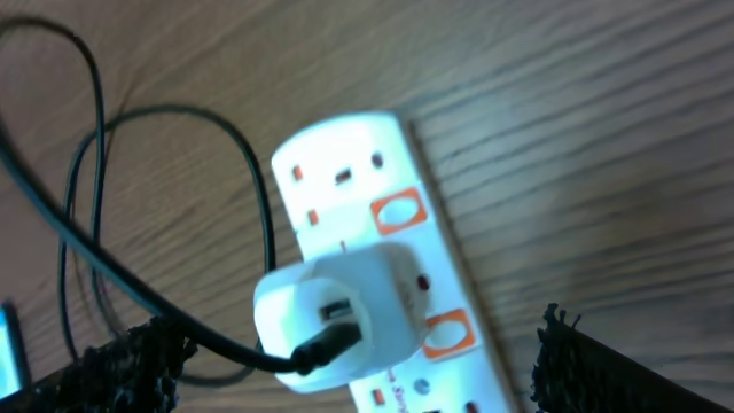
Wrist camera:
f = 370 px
how much further forward from the fingertips to the white adapter at (356, 287)
A: 5 centimeters B: 2 centimeters C: 3 centimeters D: 8 centimeters
-> C
